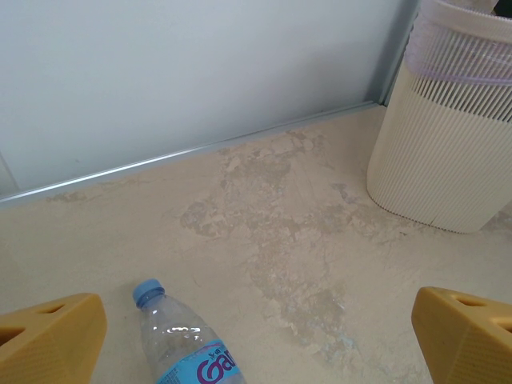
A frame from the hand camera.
The three-part move needed to put the fingertips on the blue-label bottle at column 186, row 348 is 64 millimeters to the left, 186 millimeters down and 124 millimeters forward.
Judging by eye, the bin at column 448, row 136 is 417 millimeters from the camera.
The arm's lateral step to align the jaws with the bin at column 448, row 136 is 261 millimeters to the right.
